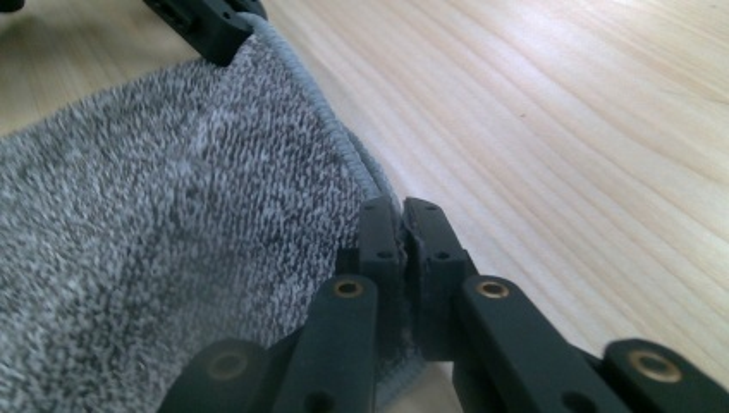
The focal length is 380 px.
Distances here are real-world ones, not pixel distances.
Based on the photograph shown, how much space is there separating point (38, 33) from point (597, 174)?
26.6cm

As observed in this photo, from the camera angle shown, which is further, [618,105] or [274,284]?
[618,105]

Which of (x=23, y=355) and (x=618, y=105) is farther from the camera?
(x=618, y=105)

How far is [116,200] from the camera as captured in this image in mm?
108

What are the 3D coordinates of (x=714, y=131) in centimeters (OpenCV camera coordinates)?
(12.1, -2.6, 12.8)

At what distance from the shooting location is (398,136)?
5.44 inches

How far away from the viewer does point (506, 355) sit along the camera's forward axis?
0.172 ft

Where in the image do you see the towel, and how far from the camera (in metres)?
(174, 214), 0.100 metres

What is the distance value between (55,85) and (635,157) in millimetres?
240

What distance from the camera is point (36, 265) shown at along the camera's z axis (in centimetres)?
9.7

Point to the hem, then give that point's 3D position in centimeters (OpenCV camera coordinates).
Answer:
(399, 210), at (1.0, 0.1, 10.1)

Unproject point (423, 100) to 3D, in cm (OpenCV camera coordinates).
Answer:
(2.3, -4.1, 14.6)

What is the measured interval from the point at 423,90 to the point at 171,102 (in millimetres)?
96

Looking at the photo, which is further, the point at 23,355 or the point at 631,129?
the point at 631,129

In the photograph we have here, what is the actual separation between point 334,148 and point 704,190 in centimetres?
11.8

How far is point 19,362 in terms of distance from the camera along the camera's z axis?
85 millimetres

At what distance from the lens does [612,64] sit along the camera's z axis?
0.148 meters

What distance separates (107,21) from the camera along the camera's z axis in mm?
192

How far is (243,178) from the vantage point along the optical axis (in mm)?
106
